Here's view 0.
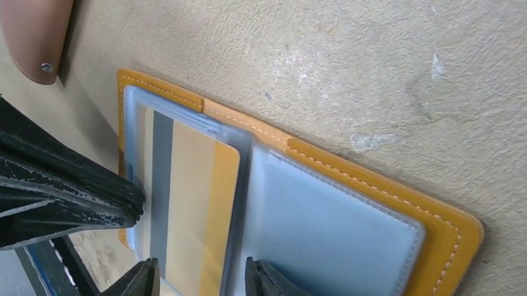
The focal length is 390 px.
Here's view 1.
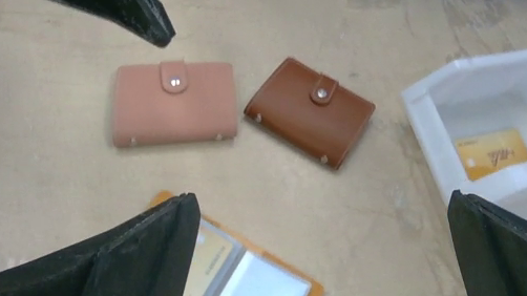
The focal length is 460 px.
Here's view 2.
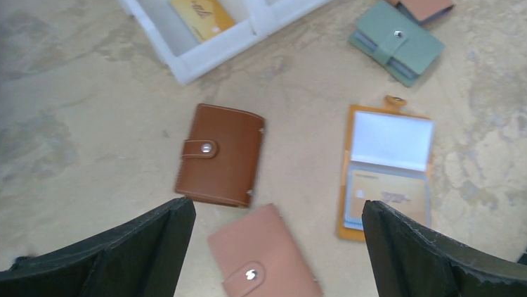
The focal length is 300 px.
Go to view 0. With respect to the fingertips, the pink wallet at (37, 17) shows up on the left side of the frame.
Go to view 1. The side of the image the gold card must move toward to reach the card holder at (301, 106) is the left.
